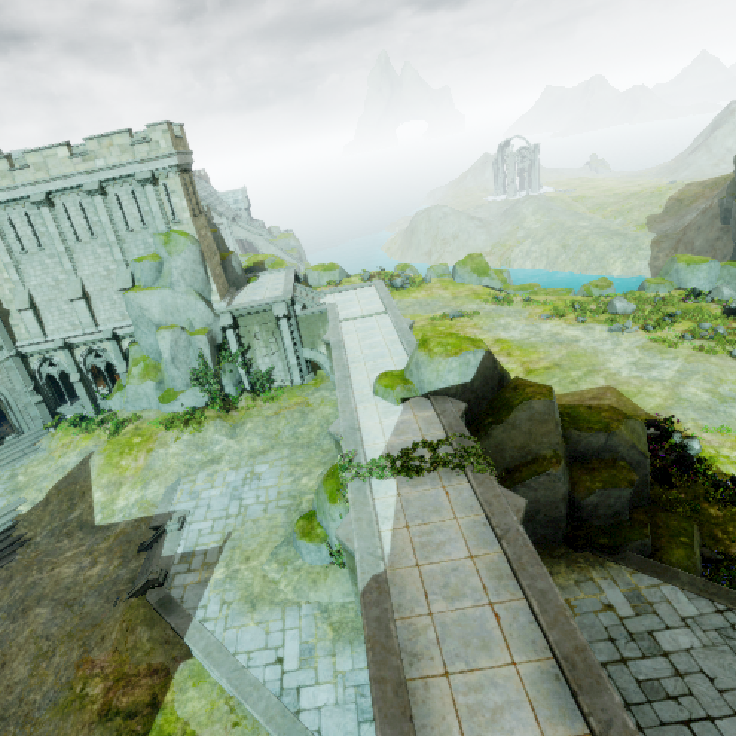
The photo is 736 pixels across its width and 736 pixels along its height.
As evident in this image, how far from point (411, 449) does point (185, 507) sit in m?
12.9

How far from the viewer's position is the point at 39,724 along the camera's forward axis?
1536cm

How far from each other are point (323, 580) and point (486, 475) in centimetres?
763

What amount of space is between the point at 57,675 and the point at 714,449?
27209mm

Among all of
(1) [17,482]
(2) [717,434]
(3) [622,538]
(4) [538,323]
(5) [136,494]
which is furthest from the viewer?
(4) [538,323]

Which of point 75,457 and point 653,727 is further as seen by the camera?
point 75,457

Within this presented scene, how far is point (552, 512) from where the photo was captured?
17530 millimetres

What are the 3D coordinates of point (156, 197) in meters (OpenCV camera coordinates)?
(-12.36, -9.97, 26.45)

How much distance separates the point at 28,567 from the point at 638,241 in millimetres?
70624

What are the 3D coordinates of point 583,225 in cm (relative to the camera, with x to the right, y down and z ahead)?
(3088, -2080, 7176)

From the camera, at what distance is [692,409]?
78.1 ft

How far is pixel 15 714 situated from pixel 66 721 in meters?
2.42

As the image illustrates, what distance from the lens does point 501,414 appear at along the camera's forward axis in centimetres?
1802

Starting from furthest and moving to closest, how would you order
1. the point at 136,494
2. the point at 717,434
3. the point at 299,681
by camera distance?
the point at 136,494
the point at 717,434
the point at 299,681

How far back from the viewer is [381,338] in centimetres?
2493

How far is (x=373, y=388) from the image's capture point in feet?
64.9

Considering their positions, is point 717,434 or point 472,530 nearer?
point 472,530

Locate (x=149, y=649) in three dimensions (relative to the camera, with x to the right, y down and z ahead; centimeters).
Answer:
(-795, 1014, 1677)

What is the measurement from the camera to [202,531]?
67.9 ft

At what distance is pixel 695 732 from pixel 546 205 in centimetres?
7557

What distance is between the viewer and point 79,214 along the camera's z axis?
26.5 meters

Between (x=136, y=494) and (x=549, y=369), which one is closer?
(x=136, y=494)

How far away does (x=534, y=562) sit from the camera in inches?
442
